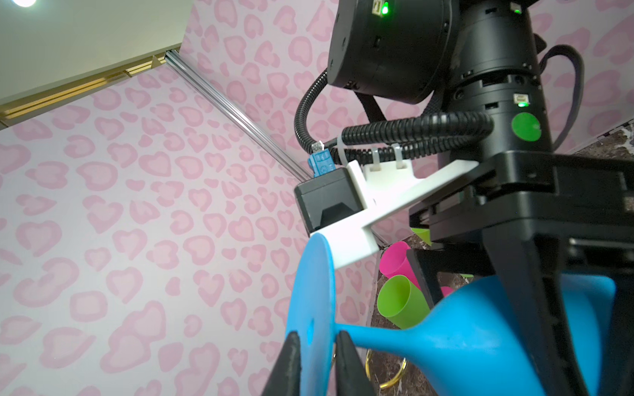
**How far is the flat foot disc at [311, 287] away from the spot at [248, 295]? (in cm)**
56.7 centimetres.

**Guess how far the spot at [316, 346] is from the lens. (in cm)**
9.1 centimetres.

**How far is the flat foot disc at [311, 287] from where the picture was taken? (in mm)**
113 millimetres.

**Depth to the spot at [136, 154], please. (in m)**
0.630 metres.

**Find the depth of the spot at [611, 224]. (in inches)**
3.4 inches.

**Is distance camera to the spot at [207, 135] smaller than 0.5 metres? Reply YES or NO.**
NO.

